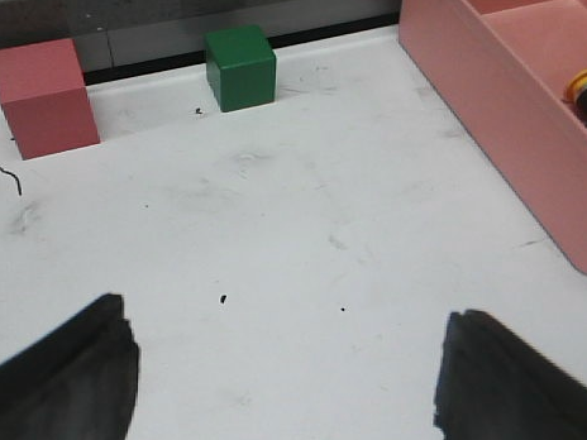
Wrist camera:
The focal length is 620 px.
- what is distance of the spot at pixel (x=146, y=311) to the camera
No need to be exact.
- 41 cm.
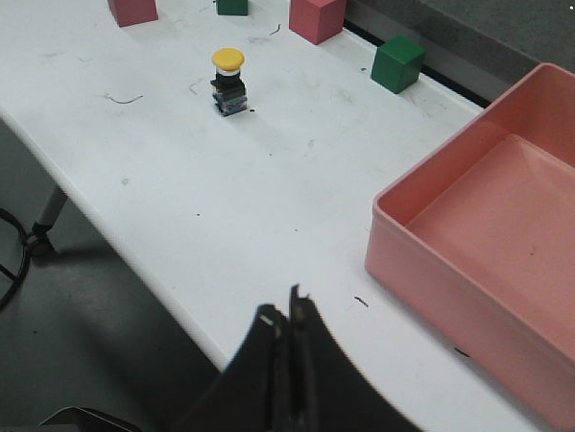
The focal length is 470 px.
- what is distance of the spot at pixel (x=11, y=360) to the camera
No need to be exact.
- 112 cm.
